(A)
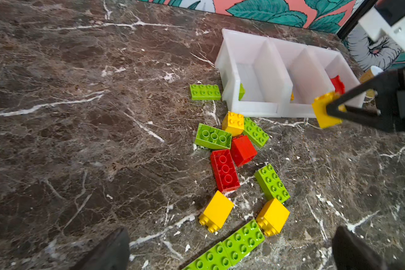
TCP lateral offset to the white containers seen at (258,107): 6.6 centimetres to the right
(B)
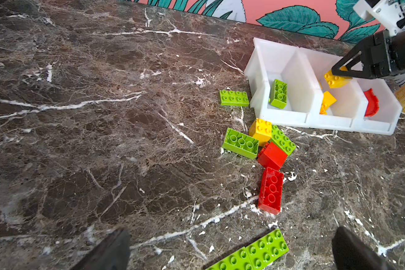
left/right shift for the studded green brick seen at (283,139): 11.5 centimetres to the right
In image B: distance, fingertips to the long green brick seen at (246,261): 24.0 centimetres
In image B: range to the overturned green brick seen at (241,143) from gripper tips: 29.3 centimetres
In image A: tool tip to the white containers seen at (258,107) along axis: 32.6 centimetres
